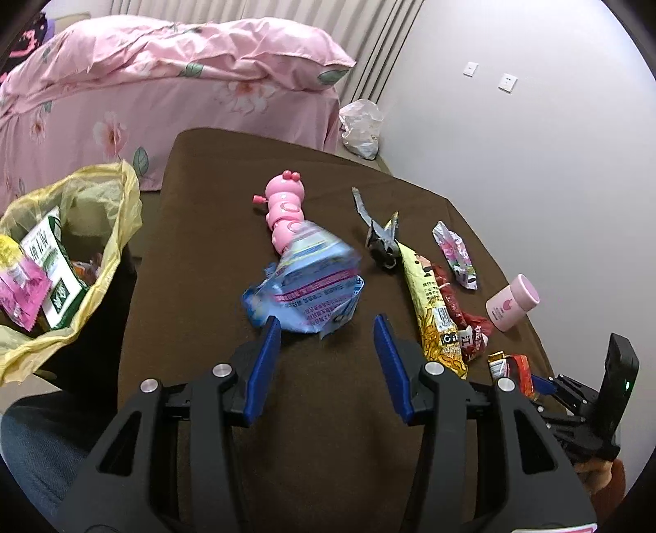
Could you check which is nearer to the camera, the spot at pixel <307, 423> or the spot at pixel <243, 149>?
the spot at pixel <307, 423>
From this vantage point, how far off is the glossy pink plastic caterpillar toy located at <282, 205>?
8.4 inches
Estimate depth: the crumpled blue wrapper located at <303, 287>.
5.7 inches
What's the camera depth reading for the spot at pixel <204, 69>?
12.2 inches
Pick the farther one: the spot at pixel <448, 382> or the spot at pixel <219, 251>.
the spot at pixel <219, 251>
